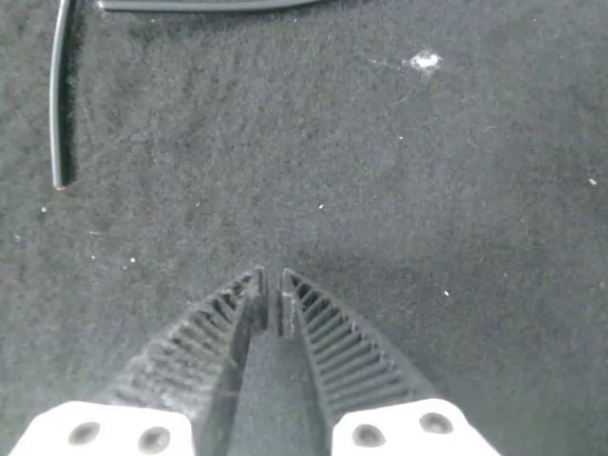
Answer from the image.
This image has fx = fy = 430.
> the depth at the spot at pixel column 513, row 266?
13.0 cm
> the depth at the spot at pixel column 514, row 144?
13.3 cm
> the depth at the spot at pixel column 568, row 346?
12.8 cm
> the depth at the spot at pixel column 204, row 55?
13.5 cm
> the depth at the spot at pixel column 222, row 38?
13.6 cm
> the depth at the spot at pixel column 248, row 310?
10.4 cm
